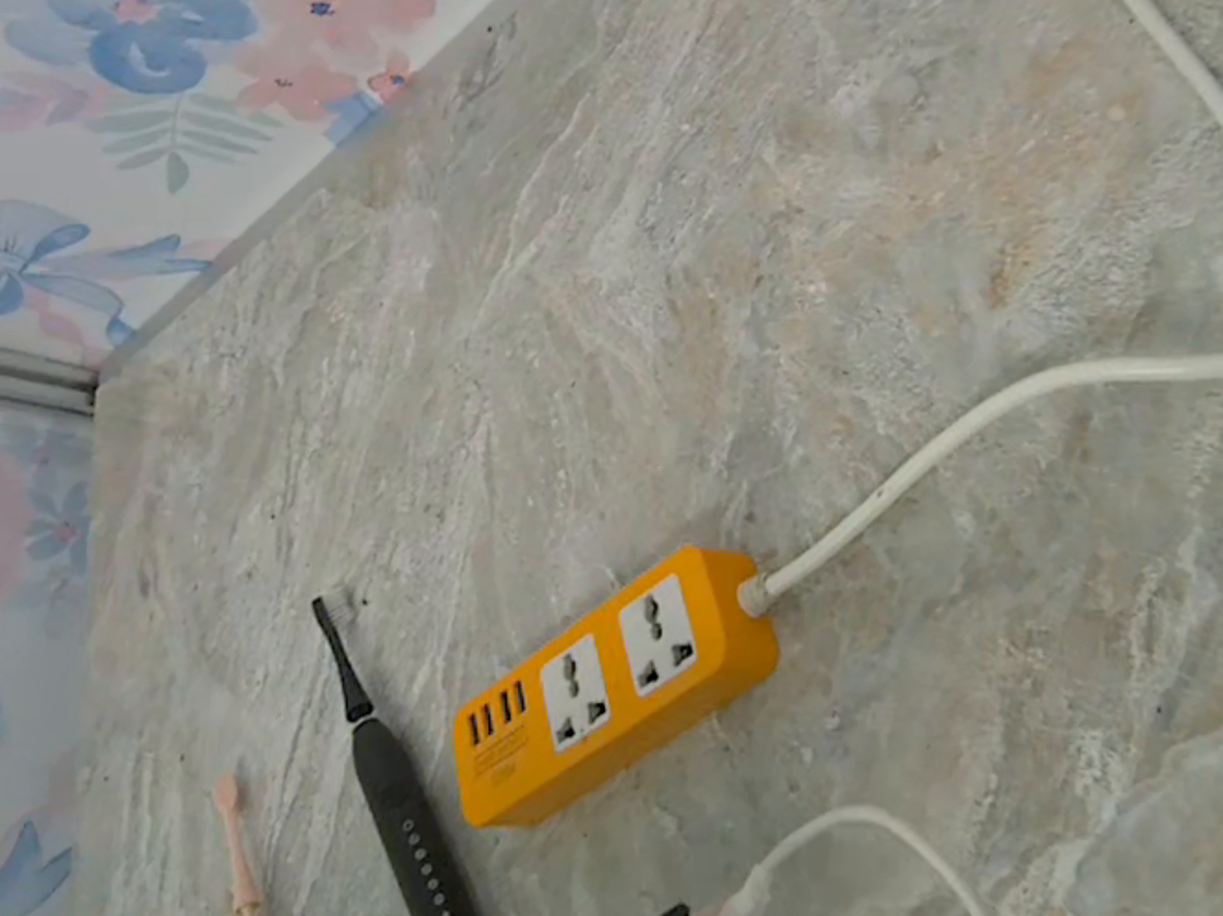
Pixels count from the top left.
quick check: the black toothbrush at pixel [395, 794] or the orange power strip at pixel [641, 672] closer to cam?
The orange power strip.

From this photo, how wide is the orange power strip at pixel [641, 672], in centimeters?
6 centimeters.

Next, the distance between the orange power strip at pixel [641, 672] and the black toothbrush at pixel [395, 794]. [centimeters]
18 centimeters.

